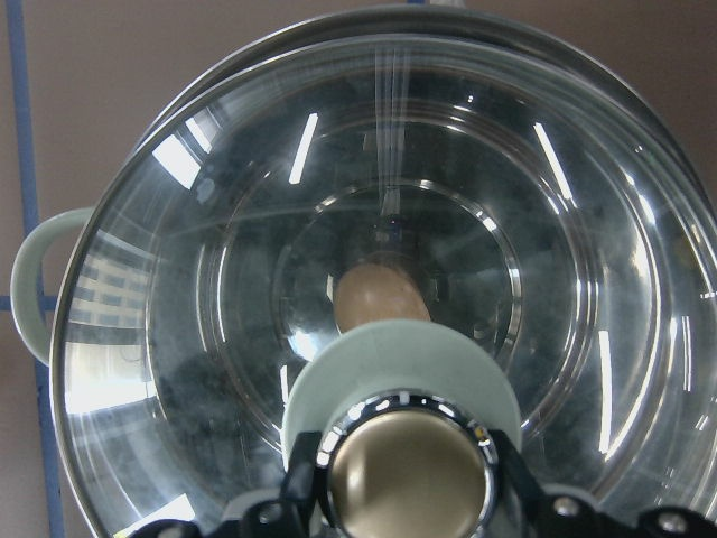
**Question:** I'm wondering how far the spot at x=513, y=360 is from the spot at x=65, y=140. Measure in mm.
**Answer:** About 293 mm apart.

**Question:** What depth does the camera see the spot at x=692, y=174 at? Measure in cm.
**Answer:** The spot at x=692, y=174 sits about 16.8 cm away.

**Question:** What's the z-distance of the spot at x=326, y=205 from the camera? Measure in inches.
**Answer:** Estimated at 10.0 in.

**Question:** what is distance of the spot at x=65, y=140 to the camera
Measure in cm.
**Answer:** 31.6 cm or so.

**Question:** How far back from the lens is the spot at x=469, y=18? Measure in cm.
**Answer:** Approximately 16.4 cm.

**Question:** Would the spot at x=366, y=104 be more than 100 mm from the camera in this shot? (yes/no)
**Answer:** yes

